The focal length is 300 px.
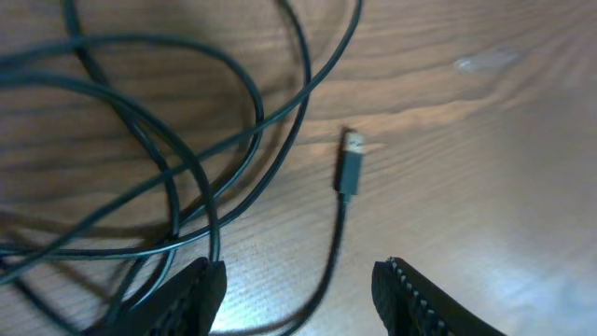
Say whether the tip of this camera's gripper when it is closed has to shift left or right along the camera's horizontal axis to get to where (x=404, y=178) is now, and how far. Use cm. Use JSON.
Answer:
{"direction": "right", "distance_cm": 7.7}

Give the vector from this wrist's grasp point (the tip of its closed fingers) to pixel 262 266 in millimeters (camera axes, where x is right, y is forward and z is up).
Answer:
(-21, 80, -23)

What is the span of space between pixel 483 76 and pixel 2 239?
342 mm

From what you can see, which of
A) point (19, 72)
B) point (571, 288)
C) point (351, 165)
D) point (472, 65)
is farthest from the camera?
point (571, 288)

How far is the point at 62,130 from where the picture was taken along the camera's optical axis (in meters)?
0.141

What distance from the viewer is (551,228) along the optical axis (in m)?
0.292

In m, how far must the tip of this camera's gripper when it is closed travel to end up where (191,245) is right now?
0.087

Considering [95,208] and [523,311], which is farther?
[523,311]

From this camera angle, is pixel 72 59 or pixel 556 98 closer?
pixel 72 59

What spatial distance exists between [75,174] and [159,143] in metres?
0.040

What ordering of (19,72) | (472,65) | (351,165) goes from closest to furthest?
1. (19,72)
2. (351,165)
3. (472,65)

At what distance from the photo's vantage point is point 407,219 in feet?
0.724

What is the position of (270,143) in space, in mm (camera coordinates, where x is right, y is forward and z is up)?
(-18, 182, 15)

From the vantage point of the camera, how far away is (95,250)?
13.5 centimetres

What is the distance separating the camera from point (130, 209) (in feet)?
0.493

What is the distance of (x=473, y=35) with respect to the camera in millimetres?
266

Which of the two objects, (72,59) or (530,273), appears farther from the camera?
(530,273)

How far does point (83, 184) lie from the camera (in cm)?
14.3

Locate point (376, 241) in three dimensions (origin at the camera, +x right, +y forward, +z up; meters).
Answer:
(0.052, 0.208, -0.050)

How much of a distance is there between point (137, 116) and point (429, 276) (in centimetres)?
22.1

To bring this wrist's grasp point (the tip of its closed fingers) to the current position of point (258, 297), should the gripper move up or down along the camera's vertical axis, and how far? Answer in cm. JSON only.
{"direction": "down", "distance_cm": 4.0}

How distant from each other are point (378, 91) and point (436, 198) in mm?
94

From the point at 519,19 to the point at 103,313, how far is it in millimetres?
407

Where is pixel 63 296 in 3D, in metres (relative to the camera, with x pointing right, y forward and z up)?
(-0.108, 0.137, -0.058)

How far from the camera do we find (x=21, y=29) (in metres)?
0.138

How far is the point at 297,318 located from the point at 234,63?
15.5cm

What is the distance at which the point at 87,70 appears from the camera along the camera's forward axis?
0.146m
